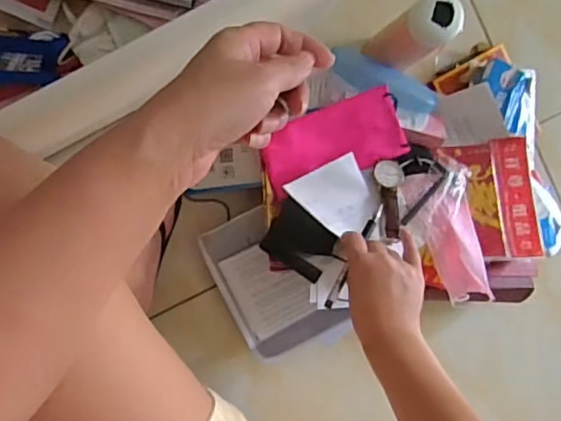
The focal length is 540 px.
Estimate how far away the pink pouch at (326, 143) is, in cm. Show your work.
Edge pixels: (264, 168), (399, 120)
True size ~ 18.2 cm
Apparent size = sqrt((399 - 264)**2 + (168 - 120)**2) = 143 px
Depth = focal length * true size / apparent size = 540 * 18.2 / 143 = 68.7 cm
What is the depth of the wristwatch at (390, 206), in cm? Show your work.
Edge pixels: (384, 160), (398, 241)
True size ~ 10.1 cm
Apparent size = sqrt((398 - 384)**2 + (241 - 160)**2) = 82 px
Depth = focal length * true size / apparent size = 540 * 10.1 / 82 = 66.5 cm
